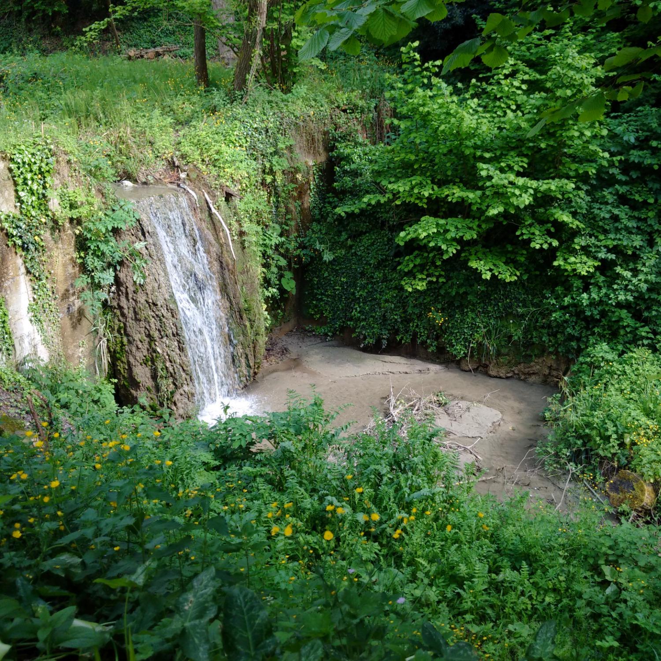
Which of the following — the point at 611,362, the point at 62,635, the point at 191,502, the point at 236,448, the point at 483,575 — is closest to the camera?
the point at 62,635

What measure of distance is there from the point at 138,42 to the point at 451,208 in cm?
1334

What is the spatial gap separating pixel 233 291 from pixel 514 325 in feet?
15.5

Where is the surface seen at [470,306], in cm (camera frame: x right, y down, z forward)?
(243, -43, 917)

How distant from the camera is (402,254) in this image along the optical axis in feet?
32.6

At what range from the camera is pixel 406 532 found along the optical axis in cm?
407

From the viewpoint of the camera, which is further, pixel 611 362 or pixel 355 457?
pixel 611 362

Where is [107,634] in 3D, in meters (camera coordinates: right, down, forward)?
(-0.60, 0.82, 1.42)

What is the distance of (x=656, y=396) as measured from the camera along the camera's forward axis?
21.6 ft

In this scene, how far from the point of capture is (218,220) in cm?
809

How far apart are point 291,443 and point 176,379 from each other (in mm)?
2948

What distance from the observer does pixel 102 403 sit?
5.97 m

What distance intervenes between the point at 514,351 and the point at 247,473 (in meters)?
5.98

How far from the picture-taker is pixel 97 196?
6.62 metres

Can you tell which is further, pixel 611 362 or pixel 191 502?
pixel 611 362

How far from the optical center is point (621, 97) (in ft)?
10.6

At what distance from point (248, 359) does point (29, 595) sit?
6.98 m

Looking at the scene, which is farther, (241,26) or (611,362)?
(241,26)

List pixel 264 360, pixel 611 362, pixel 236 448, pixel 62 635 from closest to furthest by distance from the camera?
pixel 62 635 < pixel 236 448 < pixel 611 362 < pixel 264 360

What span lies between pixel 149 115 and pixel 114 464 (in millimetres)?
6766

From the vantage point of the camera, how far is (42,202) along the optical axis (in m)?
5.98

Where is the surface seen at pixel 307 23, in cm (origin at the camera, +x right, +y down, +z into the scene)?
(-12, -159, 272)

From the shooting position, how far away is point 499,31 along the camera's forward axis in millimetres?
2732
